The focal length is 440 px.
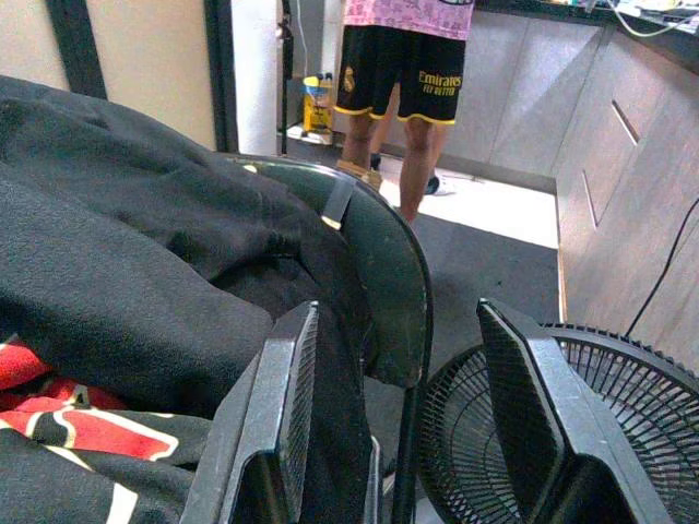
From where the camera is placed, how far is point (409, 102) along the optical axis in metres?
1.22

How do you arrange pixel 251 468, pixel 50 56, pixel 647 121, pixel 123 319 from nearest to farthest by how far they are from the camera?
pixel 251 468 < pixel 123 319 < pixel 50 56 < pixel 647 121

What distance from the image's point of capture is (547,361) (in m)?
0.08

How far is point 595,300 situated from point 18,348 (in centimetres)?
118.6

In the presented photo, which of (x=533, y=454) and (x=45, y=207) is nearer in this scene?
(x=533, y=454)

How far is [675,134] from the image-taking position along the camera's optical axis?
884 mm

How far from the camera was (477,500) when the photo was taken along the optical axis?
51.9 centimetres

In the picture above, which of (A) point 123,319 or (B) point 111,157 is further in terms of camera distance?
(B) point 111,157

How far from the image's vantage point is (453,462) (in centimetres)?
52.2

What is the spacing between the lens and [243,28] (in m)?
1.06

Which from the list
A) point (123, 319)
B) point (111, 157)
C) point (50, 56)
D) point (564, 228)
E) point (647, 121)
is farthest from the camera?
point (564, 228)

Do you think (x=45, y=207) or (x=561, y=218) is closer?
(x=45, y=207)

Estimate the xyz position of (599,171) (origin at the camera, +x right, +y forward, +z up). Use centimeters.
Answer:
(77.1, 136.9, 27.0)

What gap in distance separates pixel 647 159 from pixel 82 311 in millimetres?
1174

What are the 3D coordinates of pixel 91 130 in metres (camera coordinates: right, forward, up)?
(-0.117, 0.200, 0.058)

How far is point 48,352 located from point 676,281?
86.5 cm

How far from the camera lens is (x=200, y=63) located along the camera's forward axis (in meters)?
0.99

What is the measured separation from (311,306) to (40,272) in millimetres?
71

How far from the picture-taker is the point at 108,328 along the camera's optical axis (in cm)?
11.4

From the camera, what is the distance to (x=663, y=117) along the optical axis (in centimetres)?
96.8

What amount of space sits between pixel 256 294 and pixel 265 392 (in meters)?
0.14

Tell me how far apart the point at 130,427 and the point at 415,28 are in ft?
3.88

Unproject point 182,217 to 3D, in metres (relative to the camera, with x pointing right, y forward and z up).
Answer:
(-0.073, 0.193, 0.018)
